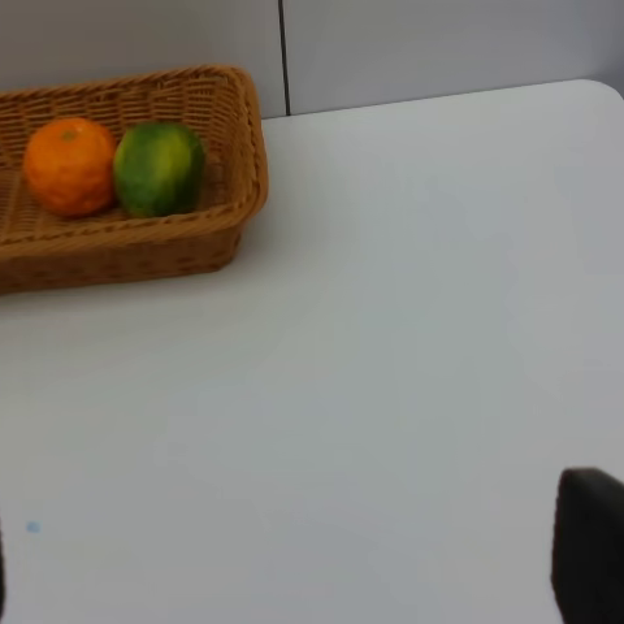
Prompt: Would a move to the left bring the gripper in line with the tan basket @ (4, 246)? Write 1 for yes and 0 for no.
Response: 1

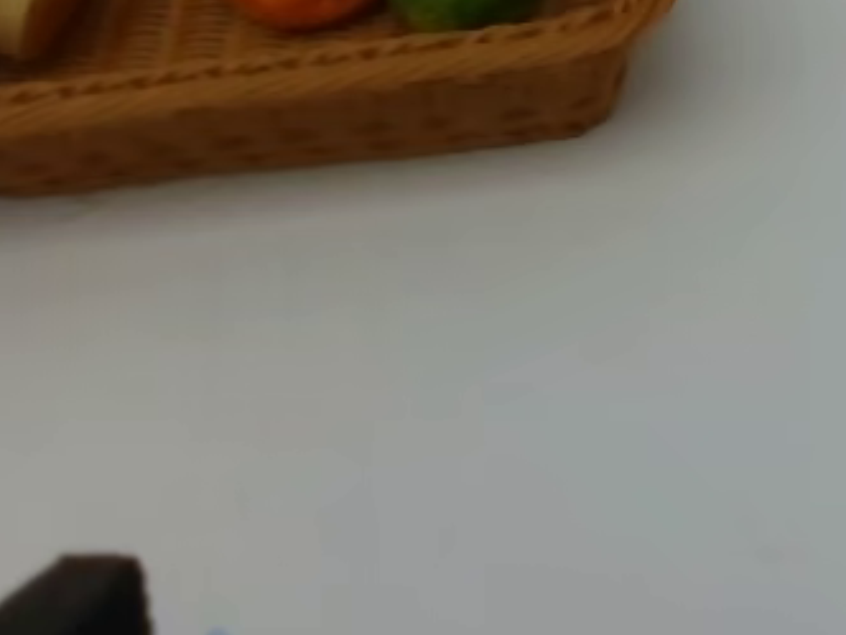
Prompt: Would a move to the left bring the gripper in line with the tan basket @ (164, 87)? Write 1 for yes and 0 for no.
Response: 1

